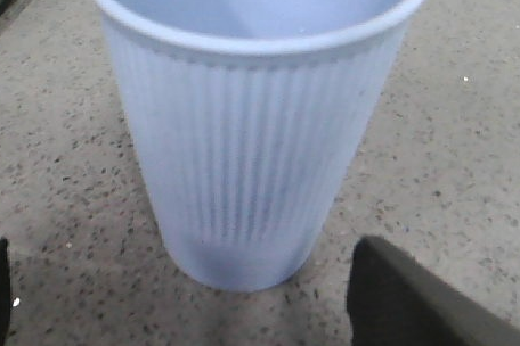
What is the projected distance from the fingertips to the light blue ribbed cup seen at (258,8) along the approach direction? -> About 8.9 centimeters
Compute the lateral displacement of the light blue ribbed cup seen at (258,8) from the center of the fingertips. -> Right: 2.4 centimeters
